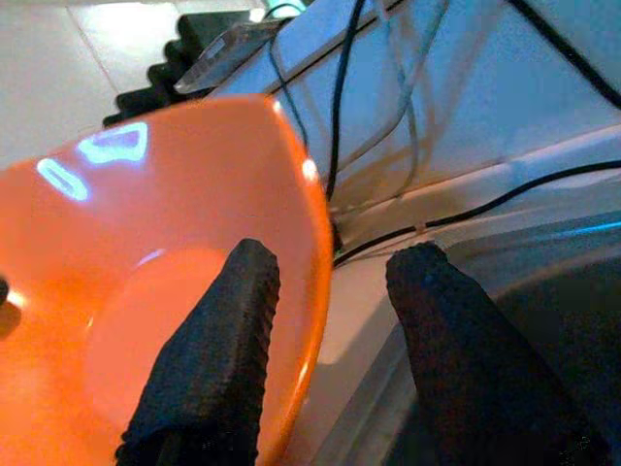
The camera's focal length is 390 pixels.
1. In this picture, how far from the camera is the surface at x=343, y=19? Reply in plain English.
The surface at x=343, y=19 appears at a camera distance of 0.32 metres.
2. Give the depth of the surface at x=145, y=140 relative to the camera. Reply in plain English.
The range from the camera to the surface at x=145, y=140 is 0.22 metres.
3. Can you tell how far the surface at x=499, y=268 is from the camera? Reply in plain English.
The camera depth at the surface at x=499, y=268 is 0.26 metres.
4. Report the depth value at the surface at x=495, y=118. Reply in plain English.
From the look of it, the surface at x=495, y=118 is 0.32 metres from the camera.
5. What depth would a depth sensor at the camera report for the surface at x=406, y=312? Reply in plain English.
From the lens, the surface at x=406, y=312 is about 0.09 metres away.
6. Where along the depth axis is the surface at x=501, y=380, counting from the camera? Reply in plain English.
The distance between the lens and the surface at x=501, y=380 is 0.06 metres.
7. Has the surface at x=516, y=235 got more than 0.6 metres of space between it and the camera? (Y/N)
N
8. How long would a straight line from the surface at x=495, y=118 to the surface at x=406, y=312 be? Reply in plain English.
The estimated distance from the surface at x=406, y=312 to the surface at x=495, y=118 is 0.28 metres.
